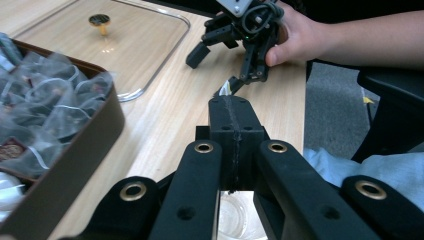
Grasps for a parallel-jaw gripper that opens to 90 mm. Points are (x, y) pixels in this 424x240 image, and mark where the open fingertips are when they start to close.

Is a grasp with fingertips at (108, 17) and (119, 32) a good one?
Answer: No

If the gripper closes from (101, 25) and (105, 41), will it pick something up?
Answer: Yes

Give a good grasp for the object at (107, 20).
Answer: [[86, 35], [119, 31]]

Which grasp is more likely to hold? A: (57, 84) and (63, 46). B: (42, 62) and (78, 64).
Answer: A

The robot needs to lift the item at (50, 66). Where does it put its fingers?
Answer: [[57, 81], [61, 48]]

